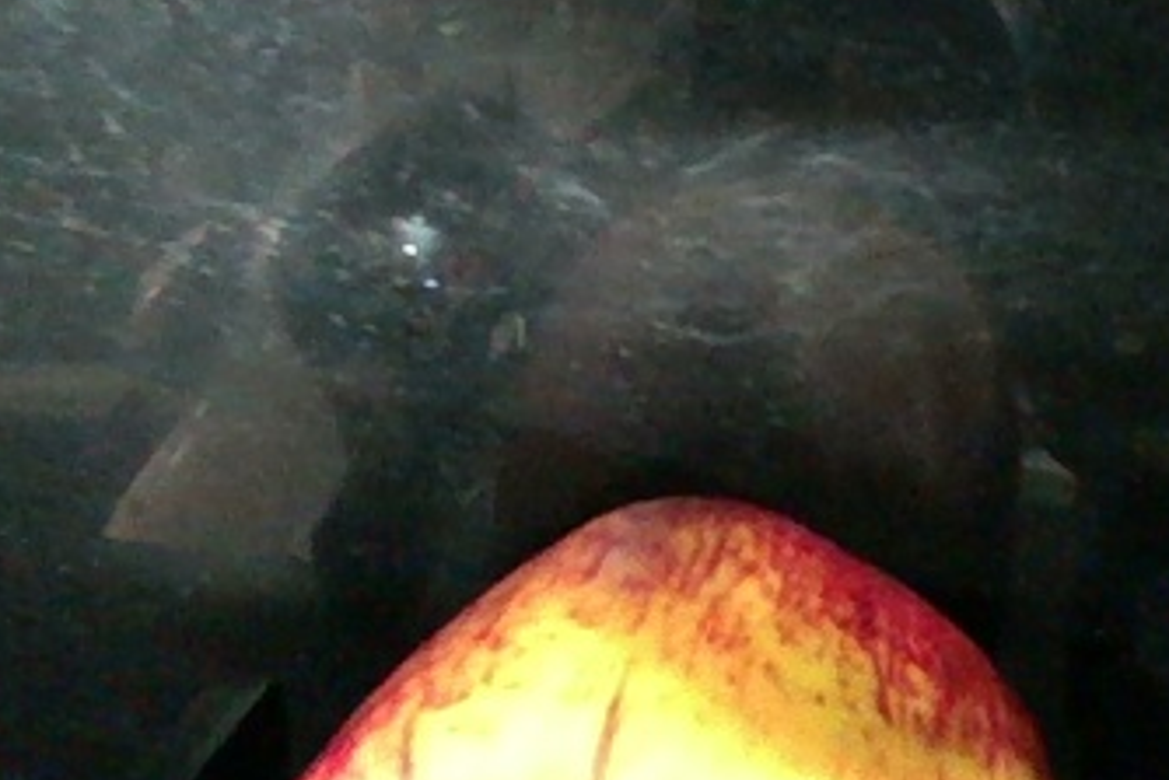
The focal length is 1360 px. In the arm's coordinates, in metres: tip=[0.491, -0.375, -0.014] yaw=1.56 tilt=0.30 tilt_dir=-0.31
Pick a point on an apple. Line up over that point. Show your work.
Apple: pixel (701, 771)
Where the gripper would land: (692, 702)
Gap right in the image: about 0.009 m
Gap up in the image: about 0.035 m, after correcting for the viewing angle (in raw pixels, the point is below the landing spot)
Image right, in the arm's axes = (cos(yaw), sin(yaw)) = (cos(1.56), sin(1.56)) = (0.011, 1.000)
Image up, in the arm's axes = (-sin(yaw), cos(yaw)) = (-1.000, 0.011)
Move = gap right * image right + gap up * image up = 0.009 * (0.011, 1.000) + 0.035 * (-1.000, 0.011) = (-0.035, 0.009) m
New position = tip + move = (0.491, -0.375) + (-0.035, 0.009) = (0.456, -0.366) m
Length of the move = sqrt((-0.035)^2 + 0.009^2) = 0.036 m
Lined up before the move (within 0.02 m)? 0.036 >= 0.02, so no
